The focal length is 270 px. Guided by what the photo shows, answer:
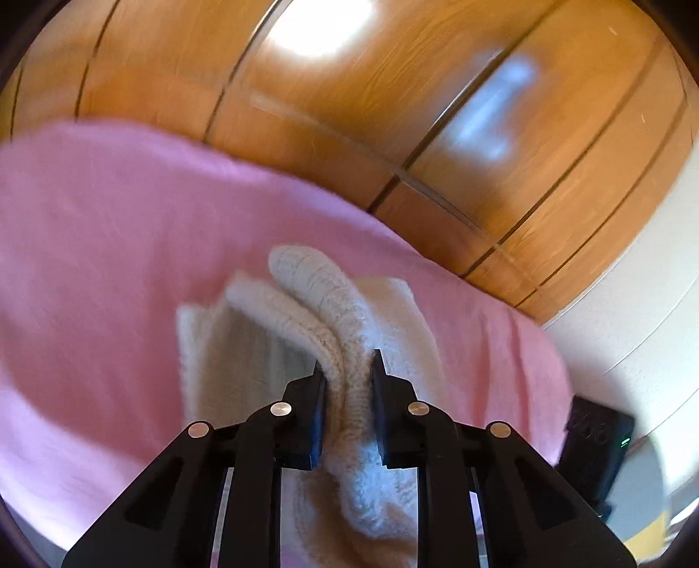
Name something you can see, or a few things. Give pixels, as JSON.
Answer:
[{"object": "cream knitted sweater", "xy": [336, 332]}]

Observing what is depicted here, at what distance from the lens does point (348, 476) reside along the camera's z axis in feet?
0.303

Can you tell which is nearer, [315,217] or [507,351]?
[315,217]

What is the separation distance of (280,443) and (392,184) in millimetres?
529

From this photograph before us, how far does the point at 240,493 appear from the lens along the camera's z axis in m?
0.046

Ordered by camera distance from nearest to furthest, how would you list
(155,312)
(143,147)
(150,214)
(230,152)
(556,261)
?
(155,312) → (150,214) → (143,147) → (230,152) → (556,261)

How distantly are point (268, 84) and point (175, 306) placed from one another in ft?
1.246

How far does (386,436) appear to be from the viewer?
7.1 centimetres

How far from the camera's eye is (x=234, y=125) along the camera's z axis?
371mm

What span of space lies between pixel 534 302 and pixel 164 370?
1071 mm

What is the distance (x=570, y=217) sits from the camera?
573 mm

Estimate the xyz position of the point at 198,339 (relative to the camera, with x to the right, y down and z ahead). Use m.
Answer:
(-0.114, 0.037, 0.176)

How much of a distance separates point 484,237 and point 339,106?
48.7 centimetres

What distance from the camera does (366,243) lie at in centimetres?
47.2

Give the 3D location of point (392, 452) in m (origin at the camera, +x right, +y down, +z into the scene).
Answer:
(0.012, 0.047, 0.066)

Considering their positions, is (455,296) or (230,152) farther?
(455,296)

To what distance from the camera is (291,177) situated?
445 millimetres

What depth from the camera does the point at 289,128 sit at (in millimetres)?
399
